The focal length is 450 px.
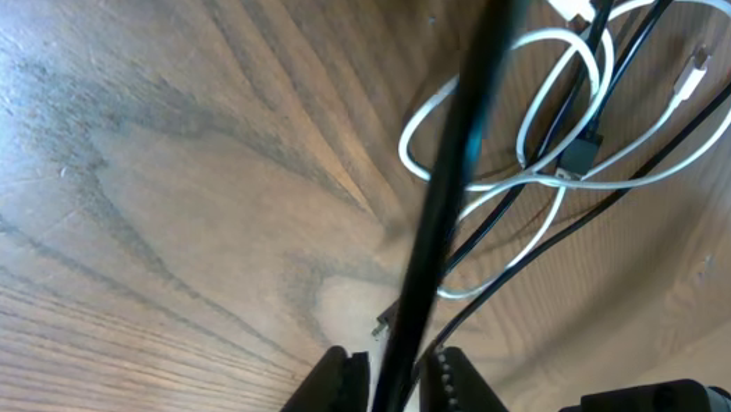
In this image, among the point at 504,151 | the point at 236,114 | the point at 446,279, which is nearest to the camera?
the point at 236,114

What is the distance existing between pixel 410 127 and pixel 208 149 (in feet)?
0.22

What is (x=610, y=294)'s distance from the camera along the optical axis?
0.40m

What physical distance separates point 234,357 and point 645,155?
0.24 m

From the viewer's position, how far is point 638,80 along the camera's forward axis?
7.56 inches

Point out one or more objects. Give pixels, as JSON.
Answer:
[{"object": "white cable", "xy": [596, 99]}, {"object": "thin black cable", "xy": [581, 156]}]

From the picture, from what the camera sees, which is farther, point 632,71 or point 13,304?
point 632,71

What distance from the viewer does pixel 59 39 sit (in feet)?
0.34

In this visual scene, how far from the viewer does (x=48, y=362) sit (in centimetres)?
17.5

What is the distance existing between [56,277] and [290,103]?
0.09 meters

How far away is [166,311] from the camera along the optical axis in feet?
0.59

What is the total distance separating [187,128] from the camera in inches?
5.10

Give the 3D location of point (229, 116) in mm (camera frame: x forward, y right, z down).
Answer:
(132, -39, -26)

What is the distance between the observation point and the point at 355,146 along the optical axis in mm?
158

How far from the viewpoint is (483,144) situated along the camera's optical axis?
0.18 m

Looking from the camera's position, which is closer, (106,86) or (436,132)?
(106,86)

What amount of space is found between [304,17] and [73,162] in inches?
2.84

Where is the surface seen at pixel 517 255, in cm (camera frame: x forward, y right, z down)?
(26.7, 9.2, 3.0)
